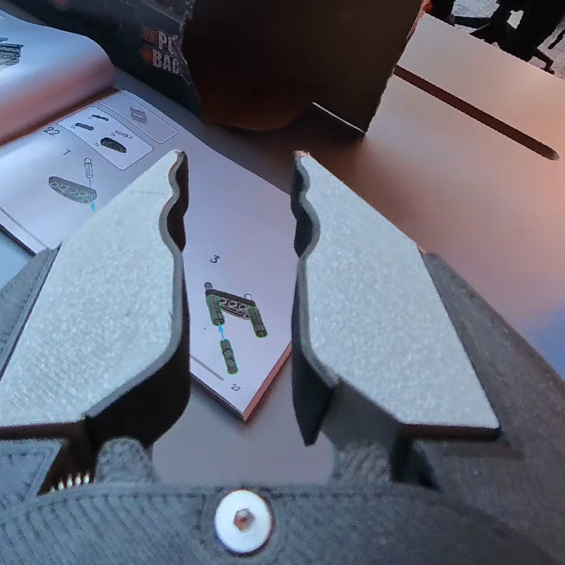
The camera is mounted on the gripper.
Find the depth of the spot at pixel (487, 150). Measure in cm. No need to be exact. approximately 37 cm
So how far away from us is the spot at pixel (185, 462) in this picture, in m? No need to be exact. approximately 0.19 m
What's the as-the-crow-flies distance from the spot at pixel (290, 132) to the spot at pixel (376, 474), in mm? approximately 289 mm
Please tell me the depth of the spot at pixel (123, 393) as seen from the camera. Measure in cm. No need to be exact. approximately 7 cm
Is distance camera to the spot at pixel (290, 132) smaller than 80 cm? yes
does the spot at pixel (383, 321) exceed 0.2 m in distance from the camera no
